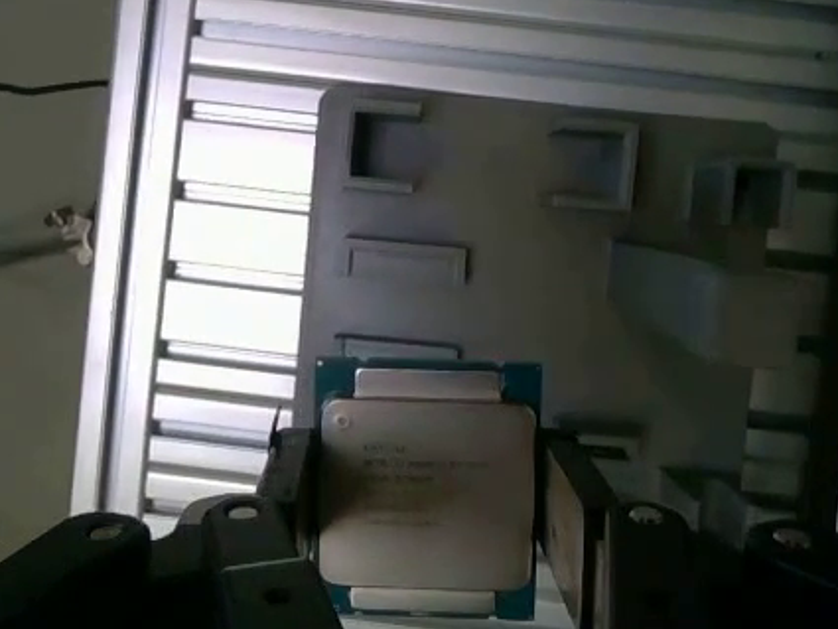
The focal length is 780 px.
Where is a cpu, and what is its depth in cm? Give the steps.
Position in the image: (426, 495)
Opposite edges: (423, 612), (428, 364)
Apparent size = sqrt((428 - 423)**2 + (612 - 364)**2) = 248 px
Actual size ~ 5.0 cm
Distance from the camera = focal length * actual size / apparent size = 780 * 5.0 / 248 = 15.7 cm
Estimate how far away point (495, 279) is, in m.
0.371
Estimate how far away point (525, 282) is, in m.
0.371
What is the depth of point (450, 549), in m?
0.155
